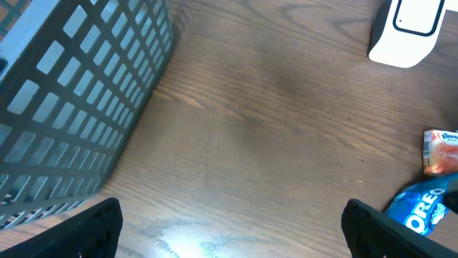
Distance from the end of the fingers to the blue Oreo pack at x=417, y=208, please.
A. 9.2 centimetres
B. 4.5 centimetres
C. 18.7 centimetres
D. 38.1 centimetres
D
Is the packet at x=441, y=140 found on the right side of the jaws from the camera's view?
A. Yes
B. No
A
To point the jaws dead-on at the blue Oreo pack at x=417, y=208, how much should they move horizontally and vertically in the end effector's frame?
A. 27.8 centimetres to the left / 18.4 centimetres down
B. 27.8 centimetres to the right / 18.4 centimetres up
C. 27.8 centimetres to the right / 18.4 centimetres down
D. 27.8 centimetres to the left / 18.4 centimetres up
C
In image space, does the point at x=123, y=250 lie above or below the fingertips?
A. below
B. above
A
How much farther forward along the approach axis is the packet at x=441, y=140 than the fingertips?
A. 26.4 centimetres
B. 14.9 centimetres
A
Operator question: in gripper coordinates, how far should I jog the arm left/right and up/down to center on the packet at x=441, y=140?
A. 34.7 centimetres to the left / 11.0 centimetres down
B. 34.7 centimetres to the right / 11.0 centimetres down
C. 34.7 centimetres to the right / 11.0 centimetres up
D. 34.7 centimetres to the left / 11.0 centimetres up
B
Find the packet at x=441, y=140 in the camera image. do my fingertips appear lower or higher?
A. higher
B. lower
B
